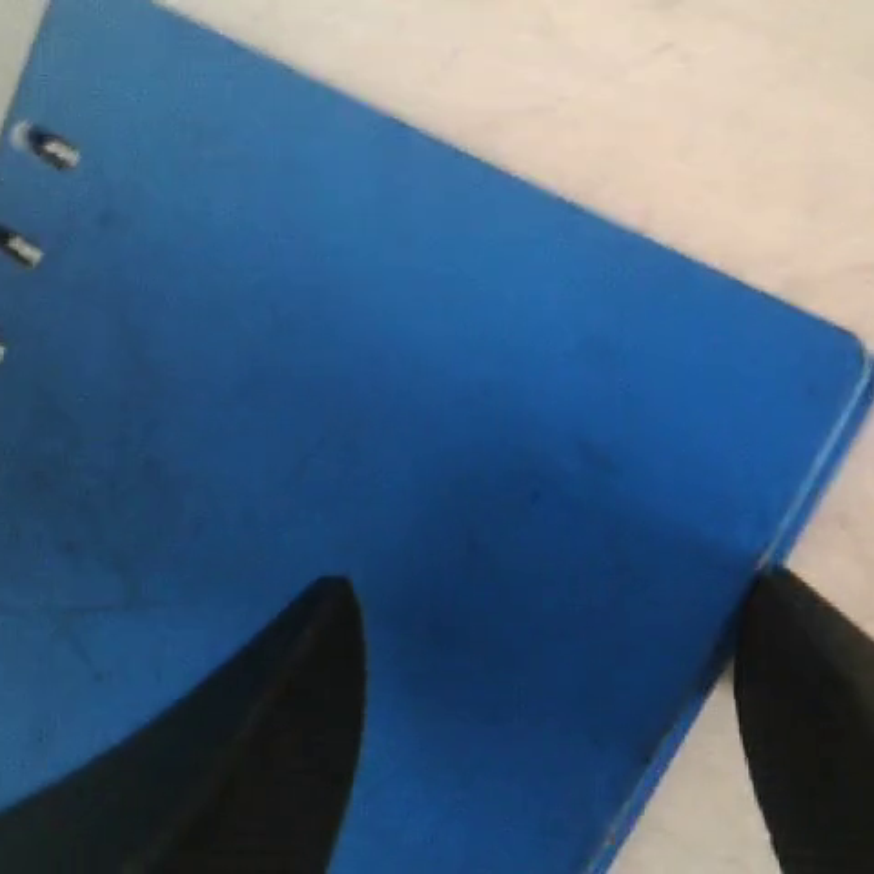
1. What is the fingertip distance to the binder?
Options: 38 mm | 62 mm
62 mm
